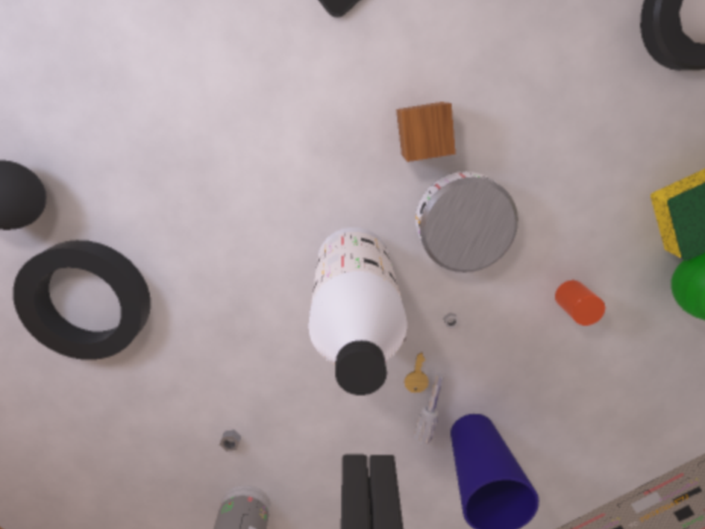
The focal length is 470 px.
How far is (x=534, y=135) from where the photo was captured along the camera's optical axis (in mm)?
412

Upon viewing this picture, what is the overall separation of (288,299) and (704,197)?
0.378 meters

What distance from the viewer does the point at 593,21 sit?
38.2 cm

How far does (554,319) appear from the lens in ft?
1.558

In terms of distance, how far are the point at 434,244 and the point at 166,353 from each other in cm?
28.9

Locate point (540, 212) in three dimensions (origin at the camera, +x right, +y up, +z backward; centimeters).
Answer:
(17.4, 4.7, -43.6)

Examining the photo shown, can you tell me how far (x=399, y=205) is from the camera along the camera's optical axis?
431mm

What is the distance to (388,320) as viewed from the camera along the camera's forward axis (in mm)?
304

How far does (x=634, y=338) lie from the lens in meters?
0.485

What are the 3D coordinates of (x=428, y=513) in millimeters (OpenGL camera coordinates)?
(91, -299, -563)

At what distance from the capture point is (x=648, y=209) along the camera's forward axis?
437mm

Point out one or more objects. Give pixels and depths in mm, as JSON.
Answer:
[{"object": "cylinder", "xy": [579, 302], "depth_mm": 426}, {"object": "nut", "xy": [454, 323], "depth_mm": 469}, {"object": "cup", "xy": [485, 466], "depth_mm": 432}, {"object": "can", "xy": [466, 222], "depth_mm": 401}, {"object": "bottle", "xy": [357, 309], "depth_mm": 299}, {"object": "key", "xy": [417, 376], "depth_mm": 491}]

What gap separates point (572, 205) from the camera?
1.424ft

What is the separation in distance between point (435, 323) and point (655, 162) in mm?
246
